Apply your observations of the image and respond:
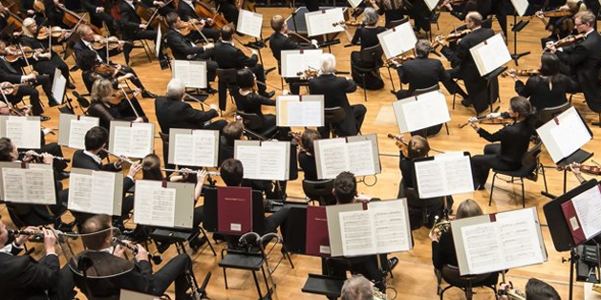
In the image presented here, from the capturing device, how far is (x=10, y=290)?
4795 mm

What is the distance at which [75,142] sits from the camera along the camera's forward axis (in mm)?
7343

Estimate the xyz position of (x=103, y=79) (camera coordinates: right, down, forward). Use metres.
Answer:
(-2.50, -0.90, 7.81)

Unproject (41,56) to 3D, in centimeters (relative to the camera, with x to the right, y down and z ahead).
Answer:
(-418, -151, 996)

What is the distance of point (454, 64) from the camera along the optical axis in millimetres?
8583

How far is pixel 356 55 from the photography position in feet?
31.0

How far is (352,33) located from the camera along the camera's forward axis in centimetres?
1178

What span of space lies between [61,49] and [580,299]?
12.0 meters

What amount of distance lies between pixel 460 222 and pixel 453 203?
2588 mm

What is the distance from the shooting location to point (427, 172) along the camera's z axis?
533 centimetres

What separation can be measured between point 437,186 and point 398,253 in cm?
118

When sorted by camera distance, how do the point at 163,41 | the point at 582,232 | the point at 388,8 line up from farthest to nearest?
1. the point at 163,41
2. the point at 388,8
3. the point at 582,232

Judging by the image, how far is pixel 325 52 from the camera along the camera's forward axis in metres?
11.1

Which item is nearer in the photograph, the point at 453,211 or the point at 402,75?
the point at 453,211

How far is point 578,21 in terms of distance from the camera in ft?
25.1

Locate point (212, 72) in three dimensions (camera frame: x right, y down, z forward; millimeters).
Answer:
(-1314, -1178, 9147)

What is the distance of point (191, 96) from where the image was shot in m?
9.54

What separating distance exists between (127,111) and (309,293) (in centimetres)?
399

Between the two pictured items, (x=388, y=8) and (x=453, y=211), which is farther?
(x=388, y=8)

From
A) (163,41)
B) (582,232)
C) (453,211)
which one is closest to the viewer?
(582,232)

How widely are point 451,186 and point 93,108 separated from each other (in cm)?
469

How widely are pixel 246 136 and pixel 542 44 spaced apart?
18.5 feet

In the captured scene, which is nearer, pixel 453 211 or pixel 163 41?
pixel 453 211
